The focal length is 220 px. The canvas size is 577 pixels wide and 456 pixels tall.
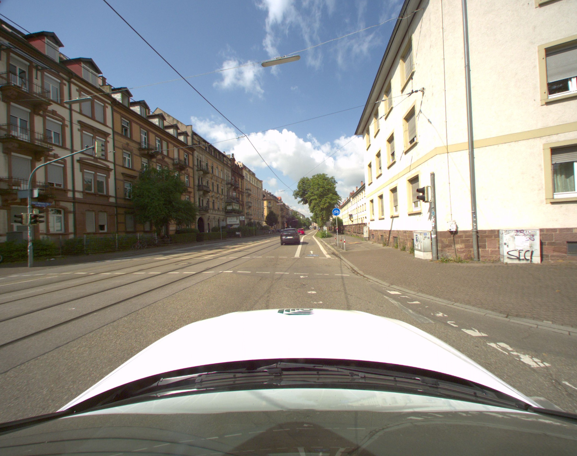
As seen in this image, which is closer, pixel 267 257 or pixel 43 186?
pixel 267 257

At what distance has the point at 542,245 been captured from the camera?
21.9 feet

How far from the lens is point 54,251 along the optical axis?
14.8 metres

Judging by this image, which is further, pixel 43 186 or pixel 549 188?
pixel 43 186

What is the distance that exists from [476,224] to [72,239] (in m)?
25.7

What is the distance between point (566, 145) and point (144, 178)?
2927 cm

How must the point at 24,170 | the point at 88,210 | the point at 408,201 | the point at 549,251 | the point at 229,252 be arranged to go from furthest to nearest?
the point at 88,210 → the point at 24,170 → the point at 229,252 → the point at 408,201 → the point at 549,251

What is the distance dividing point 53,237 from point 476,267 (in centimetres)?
2756

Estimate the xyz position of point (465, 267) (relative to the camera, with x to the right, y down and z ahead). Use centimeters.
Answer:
(519, 122, 649)

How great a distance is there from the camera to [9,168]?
15.4 metres

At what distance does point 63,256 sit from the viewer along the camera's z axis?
14776 mm

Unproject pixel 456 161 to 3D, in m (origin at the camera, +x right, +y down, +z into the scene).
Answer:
(5.81, -2.29, 7.64)

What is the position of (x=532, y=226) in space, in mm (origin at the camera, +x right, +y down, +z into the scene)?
(7243, 9, 6521)

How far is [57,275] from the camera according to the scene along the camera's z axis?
27.4 feet

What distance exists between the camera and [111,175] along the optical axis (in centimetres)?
2278

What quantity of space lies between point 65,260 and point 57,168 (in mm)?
9540

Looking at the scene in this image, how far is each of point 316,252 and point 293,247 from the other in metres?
3.82

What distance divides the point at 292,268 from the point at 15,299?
294 inches

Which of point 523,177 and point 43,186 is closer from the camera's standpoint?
point 523,177

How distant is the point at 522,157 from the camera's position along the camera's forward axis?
6.89m

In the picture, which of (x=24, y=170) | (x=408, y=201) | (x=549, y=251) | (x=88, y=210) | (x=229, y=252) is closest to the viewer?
(x=549, y=251)

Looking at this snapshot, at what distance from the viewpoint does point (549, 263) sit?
6.21 meters

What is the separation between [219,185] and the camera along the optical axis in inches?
1884
